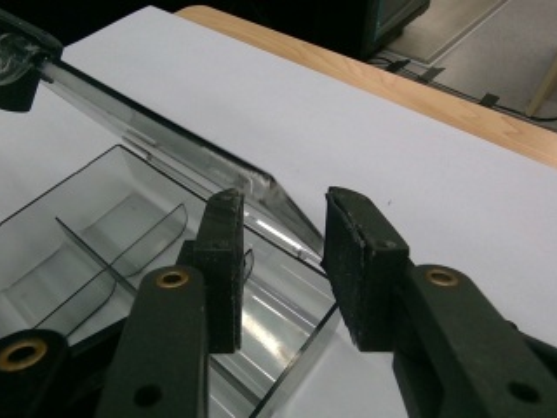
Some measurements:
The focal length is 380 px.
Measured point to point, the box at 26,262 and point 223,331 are 22.4 centimeters apart.
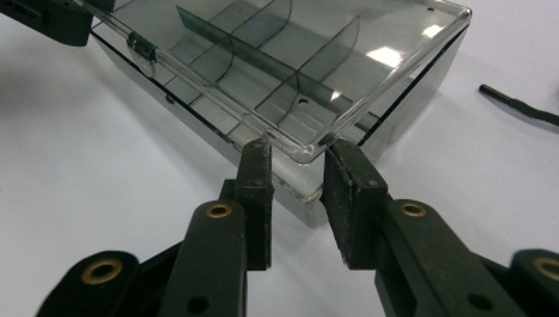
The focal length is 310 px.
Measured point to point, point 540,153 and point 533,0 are 13.0 centimeters apart.
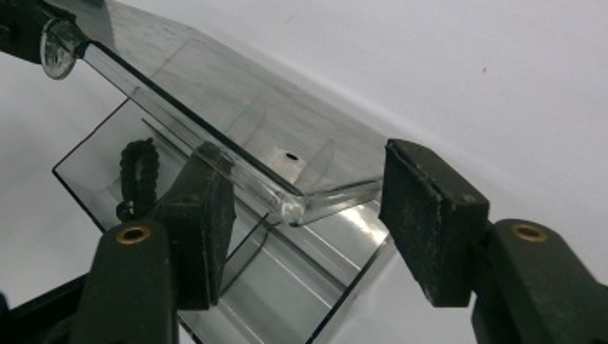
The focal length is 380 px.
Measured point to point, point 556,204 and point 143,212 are 23.7 centimeters apart.
